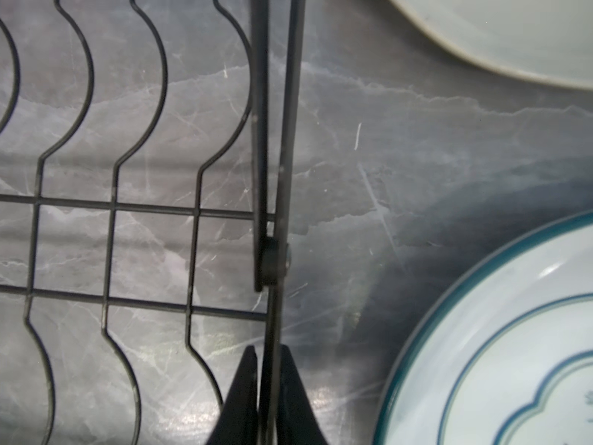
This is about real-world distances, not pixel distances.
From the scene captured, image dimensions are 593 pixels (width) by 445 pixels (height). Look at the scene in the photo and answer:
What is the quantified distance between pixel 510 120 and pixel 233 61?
0.419 feet

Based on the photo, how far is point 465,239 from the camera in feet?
0.394

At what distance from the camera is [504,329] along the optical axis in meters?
0.113

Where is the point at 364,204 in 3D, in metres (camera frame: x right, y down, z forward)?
(0.030, -0.008, 0.120)

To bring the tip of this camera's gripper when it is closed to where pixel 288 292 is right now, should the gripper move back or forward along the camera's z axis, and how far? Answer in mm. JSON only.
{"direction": "forward", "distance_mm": 24}

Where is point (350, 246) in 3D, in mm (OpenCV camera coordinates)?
(24, 10, 119)

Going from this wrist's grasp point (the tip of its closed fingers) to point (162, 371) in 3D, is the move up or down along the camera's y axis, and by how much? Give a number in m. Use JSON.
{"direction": "down", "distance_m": 0.021}

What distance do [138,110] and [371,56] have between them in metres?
0.116

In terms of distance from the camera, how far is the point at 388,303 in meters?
0.120

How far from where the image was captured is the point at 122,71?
0.384 ft

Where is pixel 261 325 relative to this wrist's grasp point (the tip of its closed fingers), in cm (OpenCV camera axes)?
(-0.4, -0.2, 2.4)

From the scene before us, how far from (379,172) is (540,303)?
0.077 m

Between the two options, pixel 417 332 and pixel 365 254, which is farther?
pixel 365 254

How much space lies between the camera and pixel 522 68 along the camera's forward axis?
10.0 centimetres

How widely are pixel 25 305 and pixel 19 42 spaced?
135mm

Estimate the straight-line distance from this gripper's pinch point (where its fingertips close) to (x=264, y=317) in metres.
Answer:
0.024

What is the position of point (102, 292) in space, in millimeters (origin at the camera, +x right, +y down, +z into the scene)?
(-100, 34, 117)

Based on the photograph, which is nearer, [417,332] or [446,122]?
[417,332]

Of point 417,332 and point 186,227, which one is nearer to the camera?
point 417,332

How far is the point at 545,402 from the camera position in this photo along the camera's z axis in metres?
0.116

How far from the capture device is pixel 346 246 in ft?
0.392

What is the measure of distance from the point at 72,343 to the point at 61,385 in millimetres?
22

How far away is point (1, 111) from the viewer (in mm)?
116

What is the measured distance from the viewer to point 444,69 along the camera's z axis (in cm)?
12.0

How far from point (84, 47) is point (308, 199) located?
0.459 ft
